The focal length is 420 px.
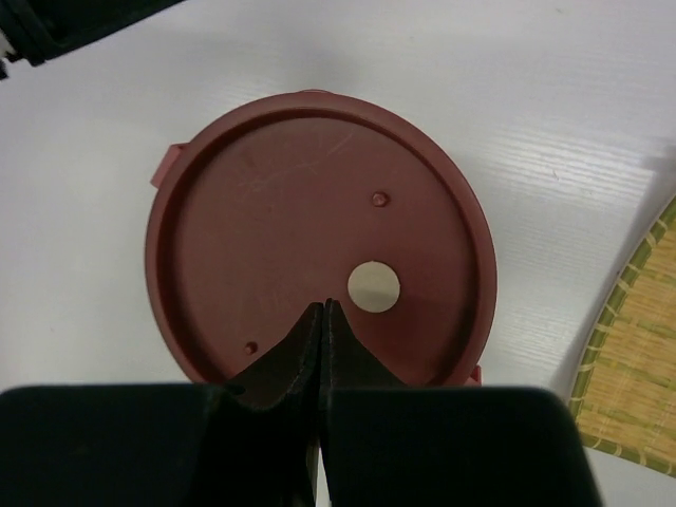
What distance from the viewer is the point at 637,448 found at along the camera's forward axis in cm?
29.9

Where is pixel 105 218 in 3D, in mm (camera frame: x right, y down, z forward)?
(-212, -35, 374)

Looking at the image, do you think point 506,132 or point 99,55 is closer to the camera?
point 506,132

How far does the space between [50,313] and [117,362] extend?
0.086m

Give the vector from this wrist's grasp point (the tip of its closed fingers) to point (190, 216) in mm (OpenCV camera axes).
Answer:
(-52, -35, 9)

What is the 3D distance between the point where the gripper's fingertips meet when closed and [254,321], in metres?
0.028

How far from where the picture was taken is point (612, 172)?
281mm

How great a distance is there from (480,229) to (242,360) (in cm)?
10.0

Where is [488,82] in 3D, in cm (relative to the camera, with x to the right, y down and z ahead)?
(10.3, -12.0, 28.7)

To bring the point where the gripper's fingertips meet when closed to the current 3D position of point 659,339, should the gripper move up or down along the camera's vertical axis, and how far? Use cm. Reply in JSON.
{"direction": "down", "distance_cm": 3.9}

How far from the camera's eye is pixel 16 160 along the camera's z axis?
0.383 m

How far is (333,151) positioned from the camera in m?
0.137

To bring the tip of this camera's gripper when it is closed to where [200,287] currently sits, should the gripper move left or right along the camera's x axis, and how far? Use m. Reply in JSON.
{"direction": "left", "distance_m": 0.049}

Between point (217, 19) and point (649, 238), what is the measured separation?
0.347 m

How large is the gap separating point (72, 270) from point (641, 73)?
1.591 feet

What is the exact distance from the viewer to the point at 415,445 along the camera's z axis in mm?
31

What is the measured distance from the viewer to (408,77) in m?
0.297

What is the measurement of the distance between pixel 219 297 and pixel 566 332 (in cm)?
26.3

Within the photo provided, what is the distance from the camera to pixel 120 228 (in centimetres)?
37.2

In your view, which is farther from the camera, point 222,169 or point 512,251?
point 512,251

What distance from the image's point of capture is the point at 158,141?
348mm

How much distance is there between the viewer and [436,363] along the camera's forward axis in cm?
14.0

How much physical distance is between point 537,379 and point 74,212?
0.422 m

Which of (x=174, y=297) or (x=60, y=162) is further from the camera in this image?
(x=60, y=162)

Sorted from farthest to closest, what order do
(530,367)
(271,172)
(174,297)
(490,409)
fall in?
1. (530,367)
2. (174,297)
3. (271,172)
4. (490,409)

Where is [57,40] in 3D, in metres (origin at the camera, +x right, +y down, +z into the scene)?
(-0.093, -0.071, 0.135)

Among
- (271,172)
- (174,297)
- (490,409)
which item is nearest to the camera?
(490,409)
